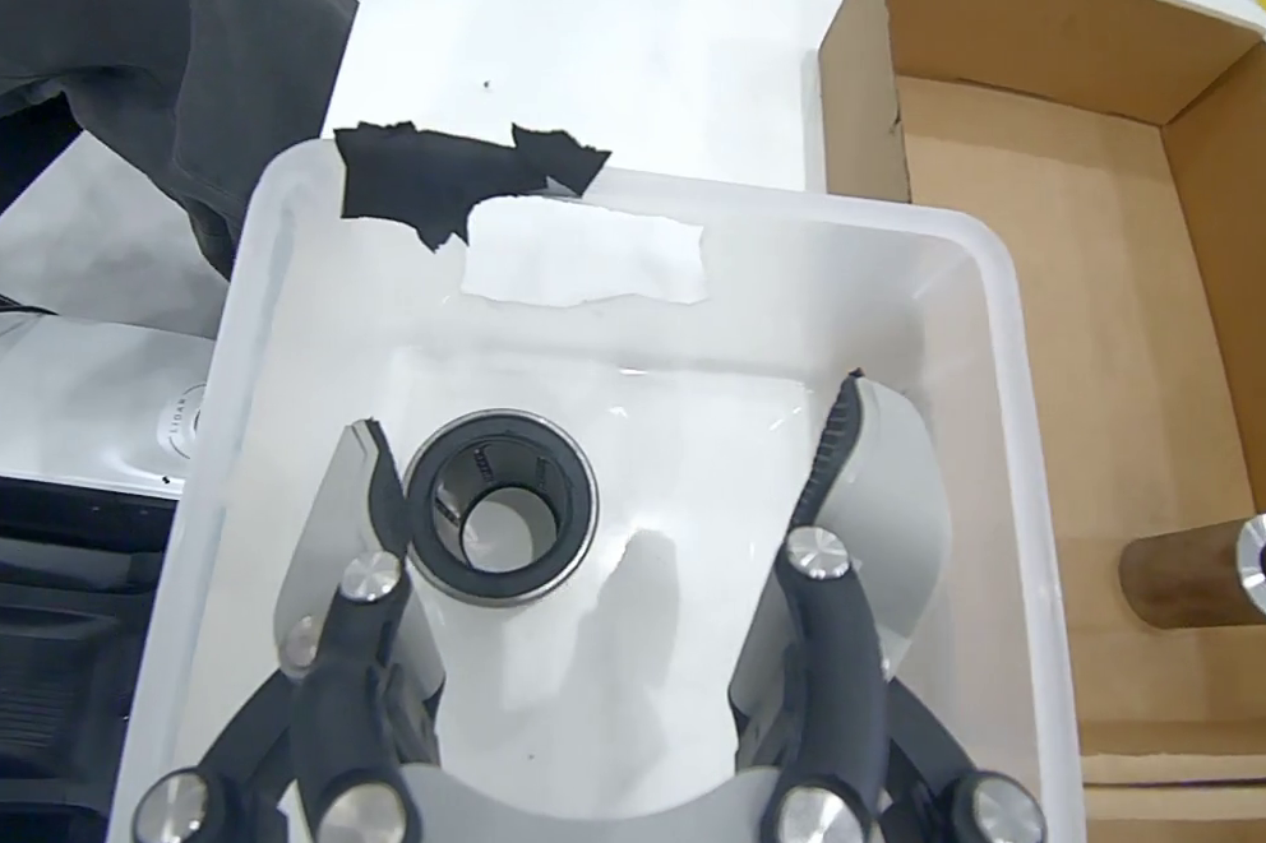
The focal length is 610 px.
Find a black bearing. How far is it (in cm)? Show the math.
Position in the image: (574, 510)
Endpoints: (497, 410), (507, 608)
Apparent size = sqrt((507 - 497)^2 + (608 - 410)^2) = 198 px
Real size ≈ 5.2 cm
Depth = focal length * real size / apparent size = 610 * 5.2 / 198 = 16.0 cm
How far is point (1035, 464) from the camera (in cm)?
14.9
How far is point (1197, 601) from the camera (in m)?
0.214
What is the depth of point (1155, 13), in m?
0.266
